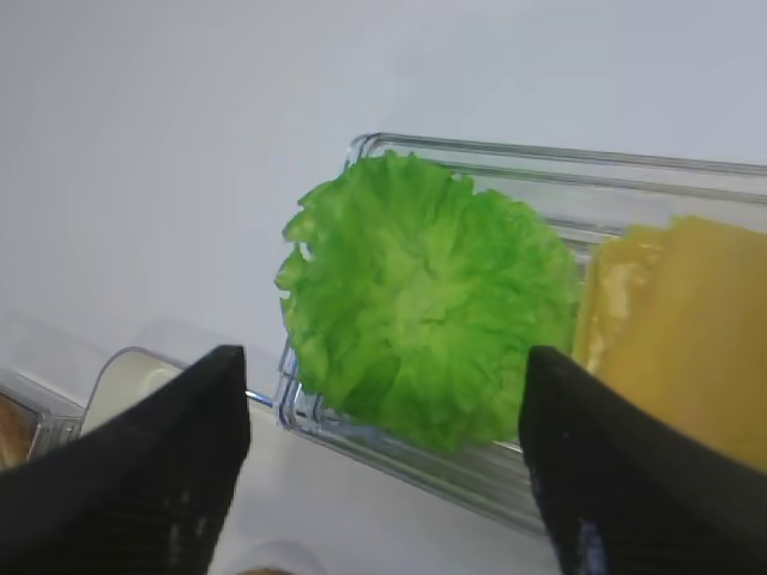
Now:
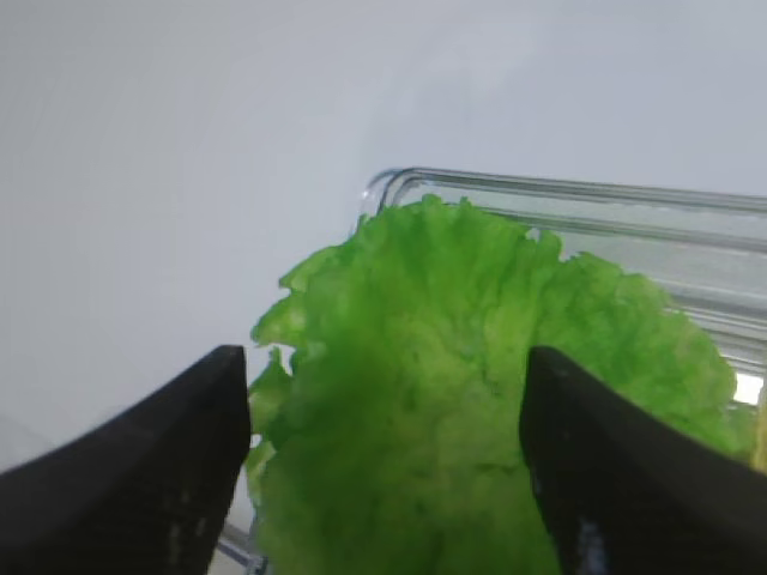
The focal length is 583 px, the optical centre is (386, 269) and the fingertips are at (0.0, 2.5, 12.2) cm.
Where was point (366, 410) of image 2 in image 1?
[352, 280]
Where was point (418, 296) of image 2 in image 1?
[383, 214]
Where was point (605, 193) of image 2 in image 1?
[502, 149]
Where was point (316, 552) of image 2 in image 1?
[325, 355]
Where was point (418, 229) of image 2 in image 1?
[383, 172]
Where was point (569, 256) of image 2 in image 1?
[479, 191]
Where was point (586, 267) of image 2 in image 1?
[489, 198]
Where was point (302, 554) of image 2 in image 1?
[315, 358]
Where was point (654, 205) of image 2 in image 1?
[532, 157]
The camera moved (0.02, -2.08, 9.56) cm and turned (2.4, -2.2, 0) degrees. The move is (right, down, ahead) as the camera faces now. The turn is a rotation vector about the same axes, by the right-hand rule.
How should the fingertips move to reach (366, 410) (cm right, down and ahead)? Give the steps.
In image 1: (352, 280)
Lens distortion: small
With the camera's turn undone = (352, 280) rotated by (-2.4, 2.2, 0) degrees = (374, 304)
Parallax in y = 304 − 410 = -106 px
Pixels from centre = 304 − 269 = 35 px
Depth = (focal length × move down − pixels from centre × move ahead) ÷ parallax = (583 × (-2.08) − 35 × 9.56) ÷ (-106) = (-1212.64 − 334.6) ÷ (-106) = -1547.24 ÷ (-106) = 14.6 cm
Right of the camera = (x − centre x) × depth ÷ focal length = (366 − 386) × 14.6 ÷ 583 = -0.5 cm
Down from the camera = (y − centre y) × depth ÷ focal length = (410 − 269) × 14.6 ÷ 583 = 3.5 cm
From the fingertips = (right, down, depth) − fingertips = (-0.5, 3.5, 14.6) − (0.0, 2.5, 12.2) = (-0.5, 1.0, 2.4) cm
Between the fingers? no
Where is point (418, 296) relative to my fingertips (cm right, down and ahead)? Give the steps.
In image 1: (383, 214)
Lens distortion: small
With the camera's turn undone = (383, 214) rotated by (-2.4, 2.2, 0) degrees = (405, 239)
Parallax in y = 239 − 296 = -57 px
Pixels from centre = 239 − 269 = -30 px
Depth = (focal length × move down − pixels from centre × move ahead) ÷ parallax = (583 × (-2.08) − (-30) × 9.56) ÷ (-57) = (-1212.64 − (-286.8)) ÷ (-57) = -925.84 ÷ (-57) = 16.2 cm
Right of the camera = (x − centre x) × depth ÷ focal length = (418 − 386) × 16.2 ÷ 583 = 0.9 cm
Down from the camera = (y − centre y) × depth ÷ focal length = (296 − 269) × 16.2 ÷ 583 = 0.8 cm
From the fingertips = (right, down, depth) − fingertips = (0.9, 0.8, 16.2) − (0.0, 2.5, 12.2) = (0.9, -1.7, 4.0) cm
Between the fingers? no
